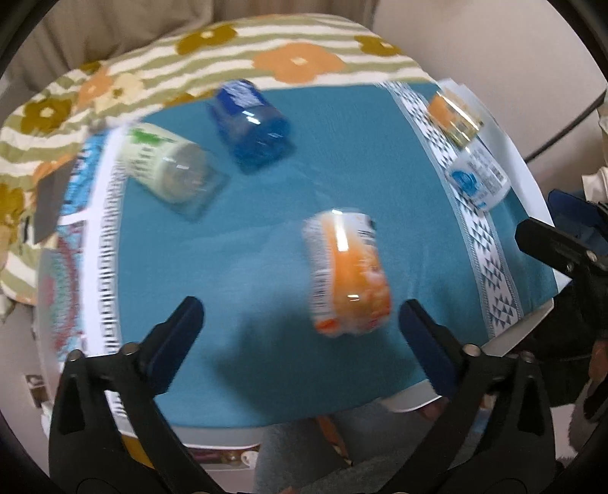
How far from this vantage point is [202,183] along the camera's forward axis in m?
0.220

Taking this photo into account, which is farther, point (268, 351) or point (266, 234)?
point (266, 234)

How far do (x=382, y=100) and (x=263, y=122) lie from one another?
0.212 meters

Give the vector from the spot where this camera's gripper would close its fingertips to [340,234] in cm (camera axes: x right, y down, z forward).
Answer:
(2.6, -3.5, 2.6)

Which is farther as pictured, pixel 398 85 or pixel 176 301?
pixel 398 85

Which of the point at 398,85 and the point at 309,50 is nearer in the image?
the point at 398,85

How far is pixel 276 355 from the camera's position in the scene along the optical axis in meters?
0.174

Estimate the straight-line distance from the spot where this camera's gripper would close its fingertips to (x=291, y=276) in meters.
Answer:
0.069

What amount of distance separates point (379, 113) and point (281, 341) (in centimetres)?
30.1

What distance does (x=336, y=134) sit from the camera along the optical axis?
0.258 metres

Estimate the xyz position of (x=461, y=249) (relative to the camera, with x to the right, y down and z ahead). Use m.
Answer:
(0.178, 0.017, 0.218)

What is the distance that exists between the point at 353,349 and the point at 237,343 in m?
0.098

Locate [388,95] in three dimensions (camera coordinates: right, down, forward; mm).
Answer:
(133, -214, 300)

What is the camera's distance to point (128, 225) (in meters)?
0.204

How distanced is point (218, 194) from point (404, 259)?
0.635 ft

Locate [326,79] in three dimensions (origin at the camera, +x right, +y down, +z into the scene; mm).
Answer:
(69, -447, 569)

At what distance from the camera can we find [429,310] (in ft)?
0.636

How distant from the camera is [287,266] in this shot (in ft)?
0.663

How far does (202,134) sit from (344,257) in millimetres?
224

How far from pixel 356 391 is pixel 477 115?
370 millimetres

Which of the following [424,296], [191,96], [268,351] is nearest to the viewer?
[268,351]

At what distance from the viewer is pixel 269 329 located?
18.2 centimetres

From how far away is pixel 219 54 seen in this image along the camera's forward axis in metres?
0.595

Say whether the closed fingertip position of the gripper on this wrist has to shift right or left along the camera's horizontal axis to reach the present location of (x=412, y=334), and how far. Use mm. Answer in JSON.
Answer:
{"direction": "right", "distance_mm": 51}

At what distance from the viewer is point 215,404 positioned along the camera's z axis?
153mm

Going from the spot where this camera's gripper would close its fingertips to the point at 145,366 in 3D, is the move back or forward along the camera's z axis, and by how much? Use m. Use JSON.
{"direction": "back", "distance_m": 0.075}

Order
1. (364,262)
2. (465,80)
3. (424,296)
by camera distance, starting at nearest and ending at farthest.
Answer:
(364,262) < (424,296) < (465,80)
